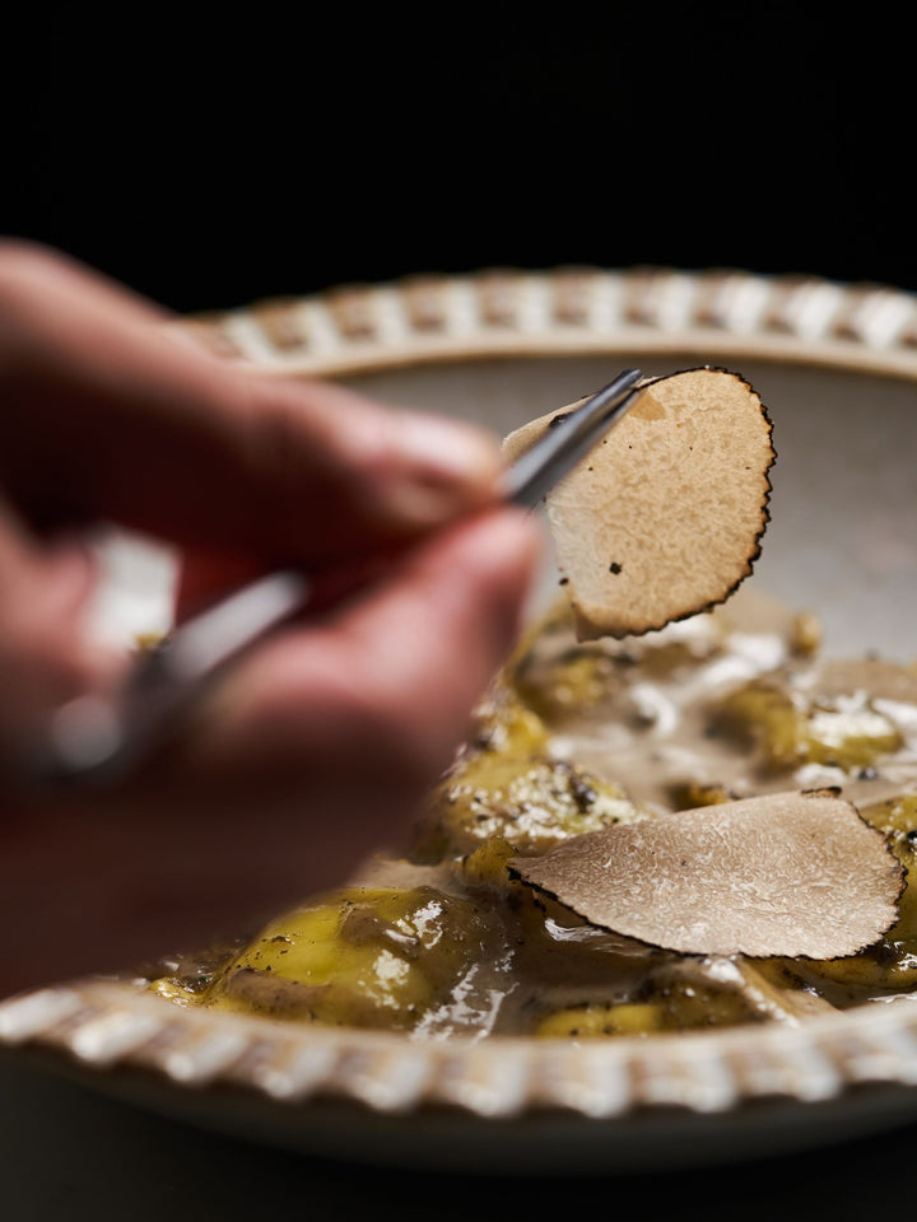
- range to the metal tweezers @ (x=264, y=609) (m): 0.246
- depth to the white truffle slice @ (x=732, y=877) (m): 0.324
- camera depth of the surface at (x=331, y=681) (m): 0.238
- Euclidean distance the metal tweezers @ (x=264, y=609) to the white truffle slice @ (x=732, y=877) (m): 0.103
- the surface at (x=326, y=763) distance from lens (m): 0.237
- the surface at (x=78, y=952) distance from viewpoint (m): 0.250
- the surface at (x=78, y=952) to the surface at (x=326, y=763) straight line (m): 0.036
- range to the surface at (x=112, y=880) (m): 0.240
